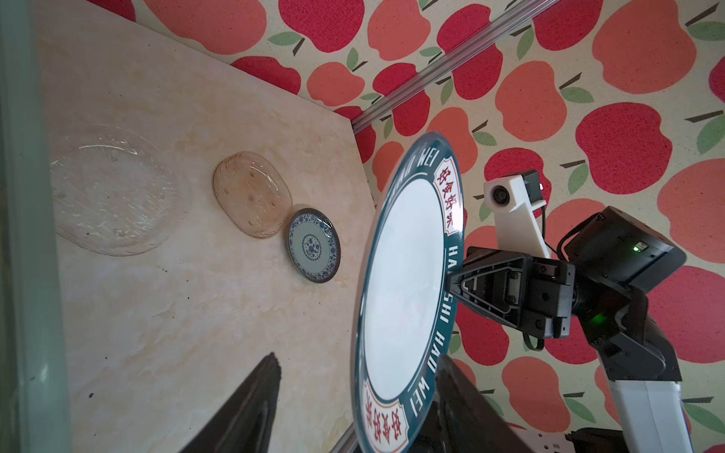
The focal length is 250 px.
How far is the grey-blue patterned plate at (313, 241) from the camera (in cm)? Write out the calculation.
Real span ~ 15.1 cm
Edge pixels: (297, 212), (330, 279)
Span in the image = sqrt((330 - 297)**2 + (279 - 212)**2) = 75 px
Depth = focal length * real span / span in the image = 250 * 15.1 / 75 = 50.3 cm
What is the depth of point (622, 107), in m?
0.547
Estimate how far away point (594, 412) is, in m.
0.609
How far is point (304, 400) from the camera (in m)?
0.430
